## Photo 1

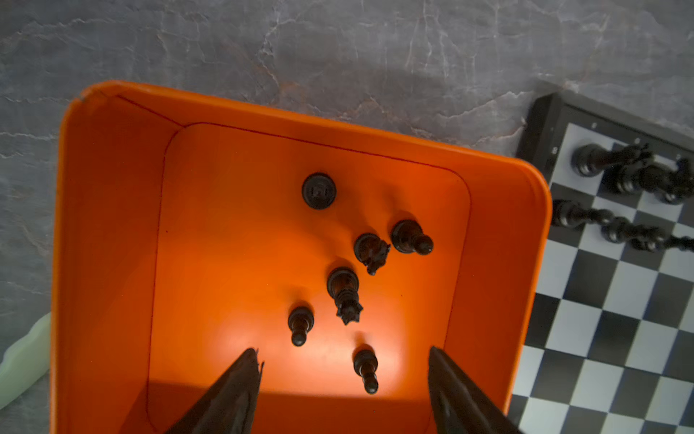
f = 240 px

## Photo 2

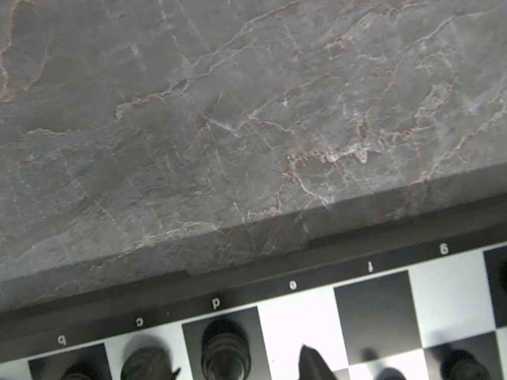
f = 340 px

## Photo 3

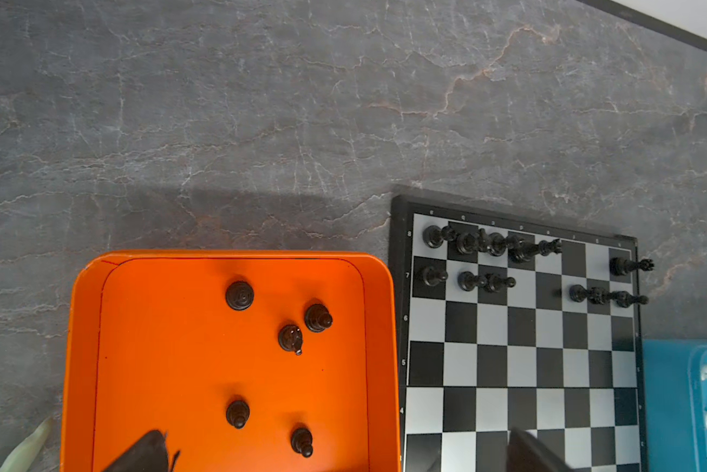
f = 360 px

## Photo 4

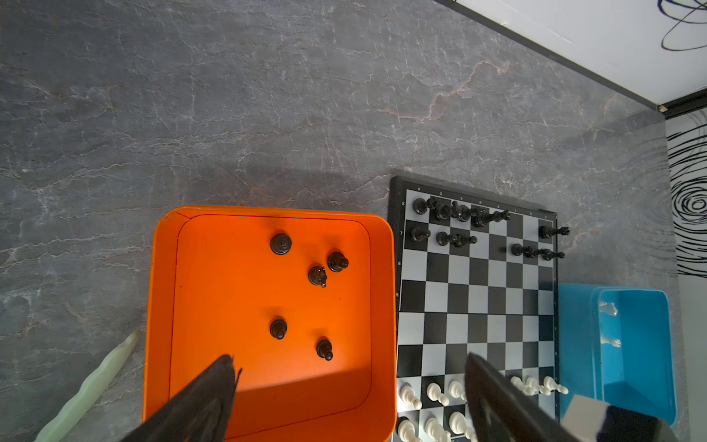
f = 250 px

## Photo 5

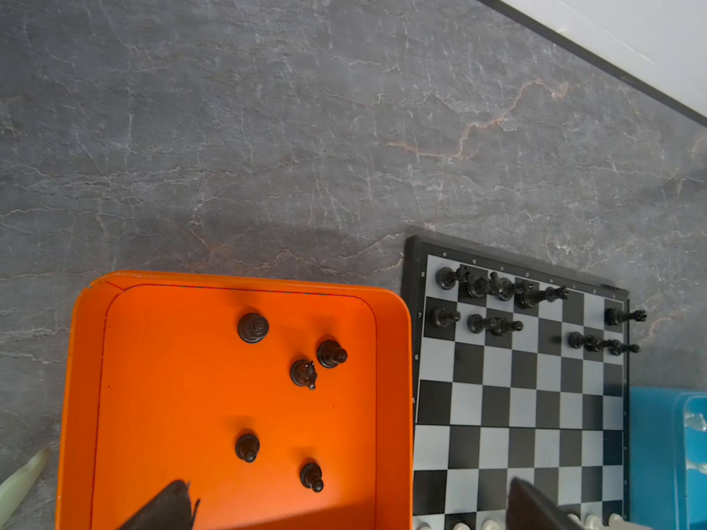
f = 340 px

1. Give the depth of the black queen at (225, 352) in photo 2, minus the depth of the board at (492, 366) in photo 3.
-7.0 inches
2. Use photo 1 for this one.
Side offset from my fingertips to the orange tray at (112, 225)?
3.9 inches to the left
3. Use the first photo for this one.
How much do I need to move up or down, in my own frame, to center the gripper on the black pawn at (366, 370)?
2.2 inches down
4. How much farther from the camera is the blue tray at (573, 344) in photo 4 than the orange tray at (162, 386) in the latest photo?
4.9 inches
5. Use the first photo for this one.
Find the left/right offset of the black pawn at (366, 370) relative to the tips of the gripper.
0.6 inches to the right
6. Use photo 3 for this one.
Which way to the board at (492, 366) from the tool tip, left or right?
right
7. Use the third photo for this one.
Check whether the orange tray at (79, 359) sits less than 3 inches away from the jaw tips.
no
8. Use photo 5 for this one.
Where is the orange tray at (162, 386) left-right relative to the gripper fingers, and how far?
4.6 inches to the left
